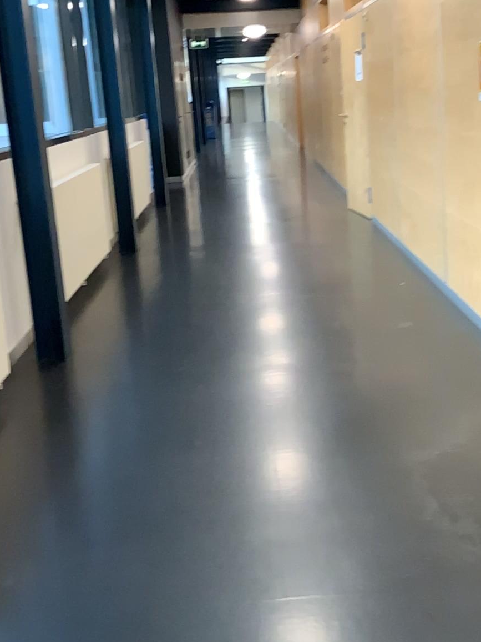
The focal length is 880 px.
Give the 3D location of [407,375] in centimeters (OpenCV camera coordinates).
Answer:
(78, 25, 414)

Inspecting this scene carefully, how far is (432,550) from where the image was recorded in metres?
2.66

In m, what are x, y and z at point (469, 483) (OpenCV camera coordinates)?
(0.79, 0.56, 3.05)

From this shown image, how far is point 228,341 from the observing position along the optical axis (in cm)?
485

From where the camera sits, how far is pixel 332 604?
2.44 meters

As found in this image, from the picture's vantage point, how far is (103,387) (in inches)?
170

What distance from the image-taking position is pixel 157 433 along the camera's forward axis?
3719mm

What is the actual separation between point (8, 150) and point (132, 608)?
2867 millimetres

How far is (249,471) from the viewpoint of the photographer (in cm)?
330

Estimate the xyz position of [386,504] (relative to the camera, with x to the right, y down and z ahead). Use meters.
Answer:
(0.48, 0.60, 2.96)

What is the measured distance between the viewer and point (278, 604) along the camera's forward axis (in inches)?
96.9

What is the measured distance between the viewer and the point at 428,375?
4.13 meters

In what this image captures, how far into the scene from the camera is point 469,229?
14.9 ft
